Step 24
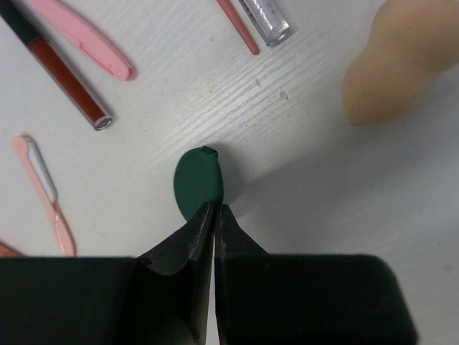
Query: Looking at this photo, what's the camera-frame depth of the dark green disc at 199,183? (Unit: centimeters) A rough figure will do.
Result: 16 cm.
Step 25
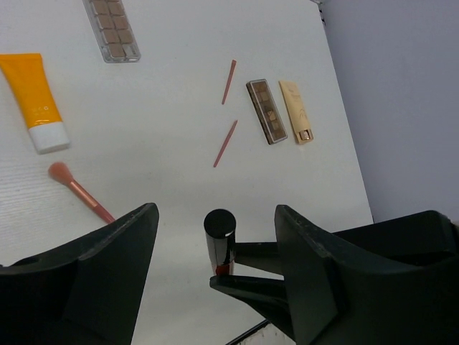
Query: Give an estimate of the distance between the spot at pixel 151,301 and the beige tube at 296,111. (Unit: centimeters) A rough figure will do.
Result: Looks like 45 cm.
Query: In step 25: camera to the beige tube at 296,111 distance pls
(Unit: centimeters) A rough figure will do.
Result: It's about 59 cm away.
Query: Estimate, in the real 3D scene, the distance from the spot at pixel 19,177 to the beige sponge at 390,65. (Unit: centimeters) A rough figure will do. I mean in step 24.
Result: Roughly 26 cm in a straight line.
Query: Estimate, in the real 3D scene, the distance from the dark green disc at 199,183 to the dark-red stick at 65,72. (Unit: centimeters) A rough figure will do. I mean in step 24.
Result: approx 11 cm
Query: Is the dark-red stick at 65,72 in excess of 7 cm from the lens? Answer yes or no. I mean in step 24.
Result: yes
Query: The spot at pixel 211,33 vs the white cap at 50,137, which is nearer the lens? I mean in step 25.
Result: Pretty sure it's the white cap at 50,137.
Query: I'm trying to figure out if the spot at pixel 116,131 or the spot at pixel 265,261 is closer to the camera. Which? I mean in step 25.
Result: Going with the spot at pixel 265,261.
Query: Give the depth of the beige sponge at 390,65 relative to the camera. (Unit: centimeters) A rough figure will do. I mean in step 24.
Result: About 11 cm from the camera.
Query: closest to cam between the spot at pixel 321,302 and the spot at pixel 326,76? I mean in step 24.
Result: It's the spot at pixel 321,302.
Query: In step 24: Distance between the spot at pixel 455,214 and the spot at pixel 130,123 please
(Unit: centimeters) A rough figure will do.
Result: Looks like 19 cm.
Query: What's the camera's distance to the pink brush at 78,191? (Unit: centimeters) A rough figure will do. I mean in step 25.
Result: 33 cm, roughly.
